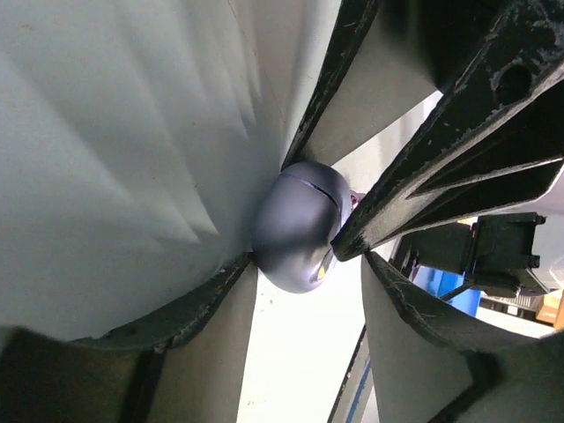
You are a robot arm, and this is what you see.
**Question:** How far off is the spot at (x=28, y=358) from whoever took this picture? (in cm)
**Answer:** around 4.0 cm

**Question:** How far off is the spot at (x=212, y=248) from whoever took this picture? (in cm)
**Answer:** around 13.4 cm

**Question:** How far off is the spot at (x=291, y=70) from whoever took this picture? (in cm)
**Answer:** around 15.5 cm

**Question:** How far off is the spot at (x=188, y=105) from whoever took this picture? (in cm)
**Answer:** around 11.1 cm

